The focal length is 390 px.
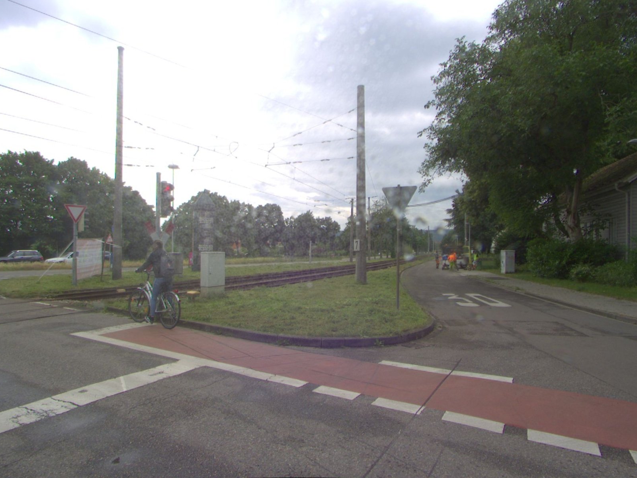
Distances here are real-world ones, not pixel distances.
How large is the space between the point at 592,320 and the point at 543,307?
2114 mm

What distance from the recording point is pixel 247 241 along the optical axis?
78.2 meters

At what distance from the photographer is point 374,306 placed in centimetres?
1033

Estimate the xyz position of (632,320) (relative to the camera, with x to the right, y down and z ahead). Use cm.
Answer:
(718, 180, 935)

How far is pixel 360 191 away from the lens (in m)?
18.1

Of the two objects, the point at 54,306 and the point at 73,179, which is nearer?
the point at 54,306

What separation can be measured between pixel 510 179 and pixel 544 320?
52.3ft

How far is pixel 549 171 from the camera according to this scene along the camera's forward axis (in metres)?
20.7

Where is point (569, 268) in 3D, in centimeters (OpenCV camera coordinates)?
(1211, 139, 1962)

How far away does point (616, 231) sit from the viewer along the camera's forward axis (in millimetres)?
20627

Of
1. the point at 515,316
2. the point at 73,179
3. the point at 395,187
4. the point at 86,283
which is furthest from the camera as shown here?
the point at 73,179

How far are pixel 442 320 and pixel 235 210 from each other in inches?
2656

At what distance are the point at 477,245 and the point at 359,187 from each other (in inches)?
1875

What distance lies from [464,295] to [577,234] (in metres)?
9.50

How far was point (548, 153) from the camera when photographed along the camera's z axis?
21.0m

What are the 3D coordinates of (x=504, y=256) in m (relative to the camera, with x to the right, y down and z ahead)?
(12.69, 1.19, 27.53)

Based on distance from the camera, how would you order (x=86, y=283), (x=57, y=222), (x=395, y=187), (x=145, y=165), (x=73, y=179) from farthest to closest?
(x=73, y=179), (x=57, y=222), (x=145, y=165), (x=86, y=283), (x=395, y=187)

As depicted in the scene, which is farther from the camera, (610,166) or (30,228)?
(30,228)

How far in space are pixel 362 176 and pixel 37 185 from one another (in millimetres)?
49028

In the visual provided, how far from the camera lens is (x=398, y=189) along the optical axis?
943 centimetres

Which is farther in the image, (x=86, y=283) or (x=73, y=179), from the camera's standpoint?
(x=73, y=179)

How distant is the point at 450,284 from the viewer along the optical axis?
68.2 ft

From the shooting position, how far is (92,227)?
2060 inches
